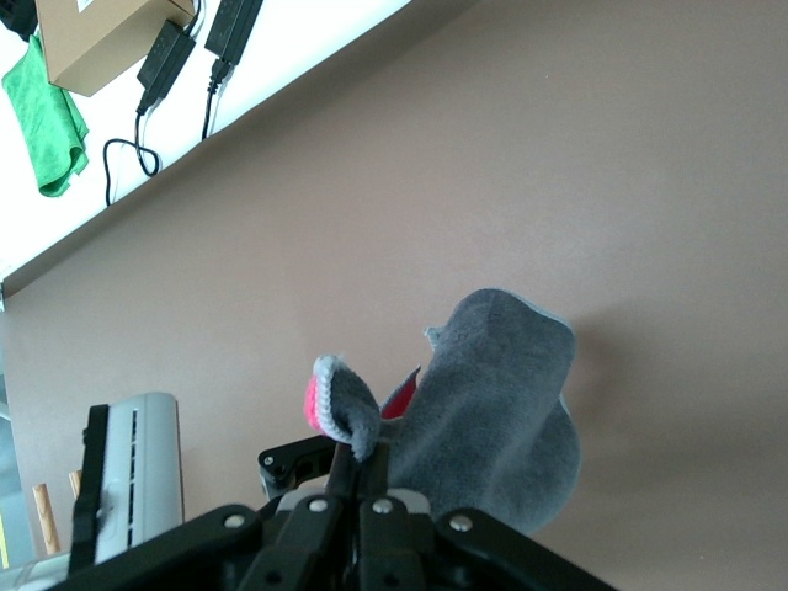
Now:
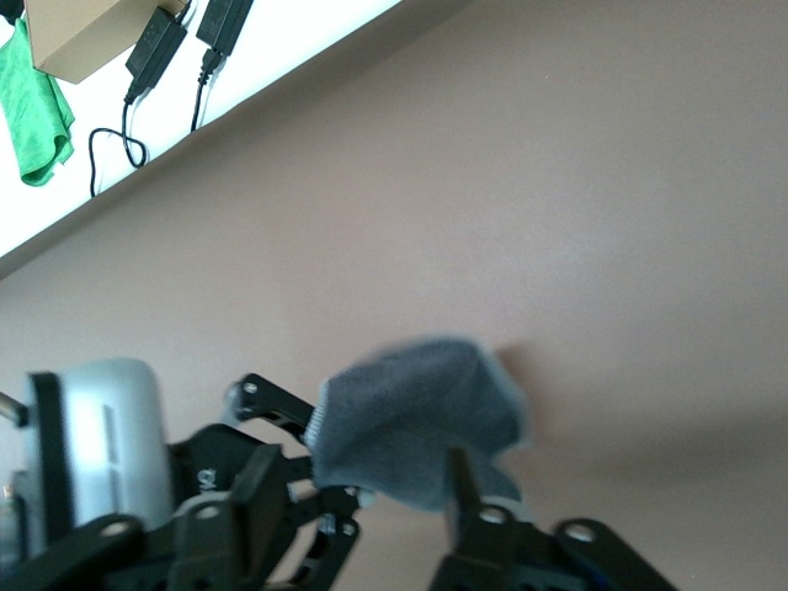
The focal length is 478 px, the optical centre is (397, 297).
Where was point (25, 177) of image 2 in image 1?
[42, 189]
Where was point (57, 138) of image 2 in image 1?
[72, 150]
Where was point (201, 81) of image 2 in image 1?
[210, 91]
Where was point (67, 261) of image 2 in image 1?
[84, 269]
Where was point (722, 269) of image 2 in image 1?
[722, 258]
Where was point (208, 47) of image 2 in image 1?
[217, 57]
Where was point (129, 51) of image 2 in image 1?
[141, 62]
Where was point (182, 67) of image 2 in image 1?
[192, 76]
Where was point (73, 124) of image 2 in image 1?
[87, 136]
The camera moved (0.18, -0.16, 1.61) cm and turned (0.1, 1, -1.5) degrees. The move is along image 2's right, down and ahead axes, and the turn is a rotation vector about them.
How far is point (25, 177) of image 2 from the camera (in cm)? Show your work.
Same point in image 1: (42, 189)
Lens distortion: small
Without the rotation = (42, 189) rotated by (-0.1, -1, 1.5) degrees = (32, 179)
Disparity in x = 32 - 25 = 7 px, too small to triangulate
Depth ≈ 89.4 cm
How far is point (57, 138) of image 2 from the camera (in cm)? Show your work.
Same point in image 1: (72, 150)
Lens distortion: small
Without the rotation = (72, 150) rotated by (-0.1, -1, 1.5) degrees = (64, 140)
Disparity in x = 64 - 57 = 7 px, too small to triangulate
Depth ≈ 84.0 cm
